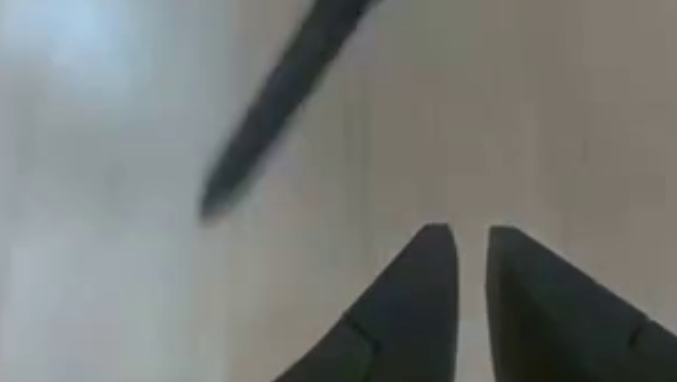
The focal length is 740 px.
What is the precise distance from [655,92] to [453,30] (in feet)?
0.203

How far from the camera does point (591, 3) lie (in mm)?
189

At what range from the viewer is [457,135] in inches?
7.62

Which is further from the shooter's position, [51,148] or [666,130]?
[51,148]

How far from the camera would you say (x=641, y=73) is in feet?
0.569

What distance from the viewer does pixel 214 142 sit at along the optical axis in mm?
239

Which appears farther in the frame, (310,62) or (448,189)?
(448,189)

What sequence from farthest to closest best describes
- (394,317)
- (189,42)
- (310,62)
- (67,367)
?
(189,42) > (67,367) > (310,62) > (394,317)

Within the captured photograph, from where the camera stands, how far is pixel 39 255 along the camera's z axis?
26.0 cm

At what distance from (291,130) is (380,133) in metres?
0.031

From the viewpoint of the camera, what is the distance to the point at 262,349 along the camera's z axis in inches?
7.79

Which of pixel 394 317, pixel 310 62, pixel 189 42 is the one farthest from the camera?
pixel 189 42

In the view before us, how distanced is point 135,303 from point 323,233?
2.55 inches

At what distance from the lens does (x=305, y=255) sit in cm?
20.3

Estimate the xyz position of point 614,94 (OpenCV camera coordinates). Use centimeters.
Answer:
(6.8, -2.4, 17.5)

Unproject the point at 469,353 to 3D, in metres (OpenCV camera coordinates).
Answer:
(0.030, 0.037, 0.168)

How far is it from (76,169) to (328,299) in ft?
0.401

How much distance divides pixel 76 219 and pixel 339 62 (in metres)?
0.105

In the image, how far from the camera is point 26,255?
263 millimetres

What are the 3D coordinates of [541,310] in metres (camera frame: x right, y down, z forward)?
(0.022, 0.013, 0.078)

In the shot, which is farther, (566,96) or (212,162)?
(212,162)

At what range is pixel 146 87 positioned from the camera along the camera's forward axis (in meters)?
0.269

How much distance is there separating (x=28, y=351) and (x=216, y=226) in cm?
7.4
